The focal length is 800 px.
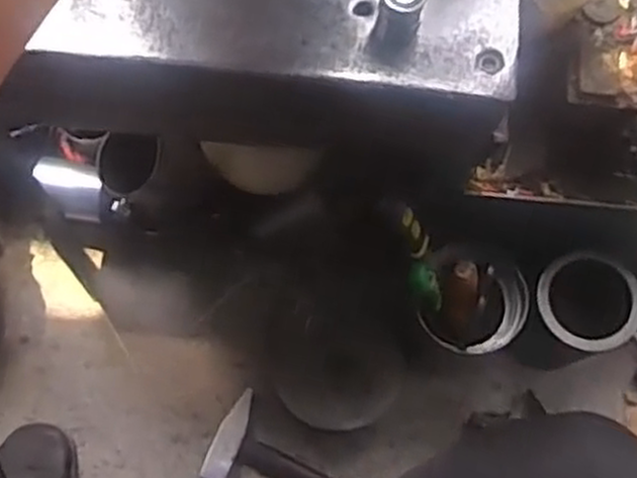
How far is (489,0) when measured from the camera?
640 mm

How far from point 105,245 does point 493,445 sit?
0.602 meters

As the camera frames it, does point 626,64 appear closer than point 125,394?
Yes

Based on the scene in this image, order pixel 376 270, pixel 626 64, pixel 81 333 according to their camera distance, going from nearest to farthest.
pixel 626 64
pixel 376 270
pixel 81 333

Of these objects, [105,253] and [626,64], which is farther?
[105,253]

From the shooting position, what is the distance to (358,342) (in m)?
0.881

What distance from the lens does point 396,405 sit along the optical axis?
3.036ft

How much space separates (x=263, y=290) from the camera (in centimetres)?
94.3

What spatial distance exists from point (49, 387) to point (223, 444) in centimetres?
23.0

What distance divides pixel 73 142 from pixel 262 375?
382 mm

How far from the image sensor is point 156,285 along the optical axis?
38.65 inches

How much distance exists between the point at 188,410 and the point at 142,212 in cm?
24.7

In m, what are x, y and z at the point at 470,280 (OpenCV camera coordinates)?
(0.156, 0.043, 0.837)

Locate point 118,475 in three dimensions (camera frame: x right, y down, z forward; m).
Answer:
(-0.237, 0.282, 0.926)

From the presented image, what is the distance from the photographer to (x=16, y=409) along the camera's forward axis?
930 mm

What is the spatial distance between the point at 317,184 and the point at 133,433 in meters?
0.369

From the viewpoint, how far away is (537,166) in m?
0.789

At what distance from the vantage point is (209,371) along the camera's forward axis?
0.957 meters

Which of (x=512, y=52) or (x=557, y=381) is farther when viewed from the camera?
(x=557, y=381)

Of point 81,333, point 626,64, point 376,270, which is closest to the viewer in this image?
point 626,64

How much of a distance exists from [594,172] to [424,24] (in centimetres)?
24.7

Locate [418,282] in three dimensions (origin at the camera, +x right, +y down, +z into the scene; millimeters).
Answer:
(98, 43, 797)

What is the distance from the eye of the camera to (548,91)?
2.465 ft
